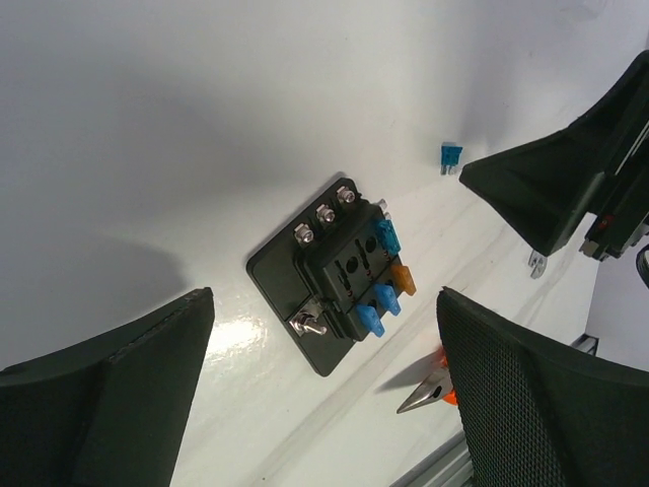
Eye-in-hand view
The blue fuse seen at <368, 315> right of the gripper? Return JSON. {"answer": true}
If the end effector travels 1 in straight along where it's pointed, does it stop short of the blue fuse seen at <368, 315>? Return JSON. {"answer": false}
